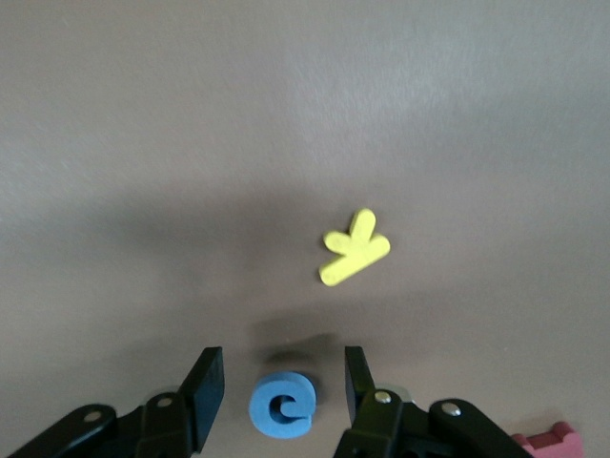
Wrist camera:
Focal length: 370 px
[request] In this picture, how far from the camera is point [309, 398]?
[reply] roughly 0.174 m
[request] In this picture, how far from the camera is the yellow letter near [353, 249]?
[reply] roughly 0.160 m
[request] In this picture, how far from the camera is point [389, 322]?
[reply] roughly 0.175 m
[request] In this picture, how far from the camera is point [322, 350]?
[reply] roughly 0.177 m
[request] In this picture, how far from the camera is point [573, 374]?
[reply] roughly 0.182 m
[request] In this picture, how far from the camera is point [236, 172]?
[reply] roughly 0.161 m
